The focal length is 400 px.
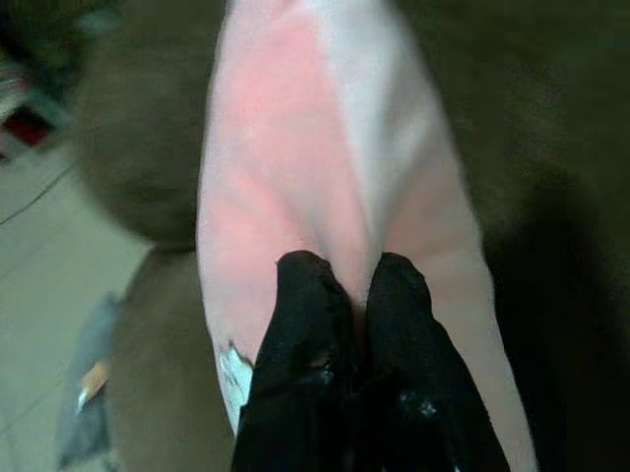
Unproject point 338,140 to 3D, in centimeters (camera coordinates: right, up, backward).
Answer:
(0.6, 2.3, -10.1)

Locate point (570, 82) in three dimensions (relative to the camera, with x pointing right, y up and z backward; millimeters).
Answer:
(166, 98, -259)

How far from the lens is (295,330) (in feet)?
0.217

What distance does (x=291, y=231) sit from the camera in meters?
0.107

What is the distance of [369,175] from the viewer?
9.4 centimetres

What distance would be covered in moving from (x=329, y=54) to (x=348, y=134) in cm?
2.7

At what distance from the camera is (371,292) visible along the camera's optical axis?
3.02 inches

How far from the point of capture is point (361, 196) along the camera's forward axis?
9.0 centimetres

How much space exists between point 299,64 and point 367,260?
0.067m

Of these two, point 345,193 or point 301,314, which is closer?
point 301,314

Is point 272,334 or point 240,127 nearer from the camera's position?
point 272,334

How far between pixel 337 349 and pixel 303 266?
21 mm

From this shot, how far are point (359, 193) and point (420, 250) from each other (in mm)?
23

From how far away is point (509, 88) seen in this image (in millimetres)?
291

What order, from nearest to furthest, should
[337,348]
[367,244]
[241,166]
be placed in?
[337,348] → [367,244] → [241,166]

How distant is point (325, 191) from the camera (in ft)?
0.318

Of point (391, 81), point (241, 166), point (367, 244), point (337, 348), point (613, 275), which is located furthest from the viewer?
point (613, 275)

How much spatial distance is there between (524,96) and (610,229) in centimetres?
10.7

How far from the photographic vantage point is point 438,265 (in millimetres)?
105

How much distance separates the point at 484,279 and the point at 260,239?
0.070 meters

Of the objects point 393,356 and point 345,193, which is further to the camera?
point 345,193

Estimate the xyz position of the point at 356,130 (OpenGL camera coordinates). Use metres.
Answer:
(0.011, 0.025, -0.099)

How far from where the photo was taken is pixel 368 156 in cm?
9.6
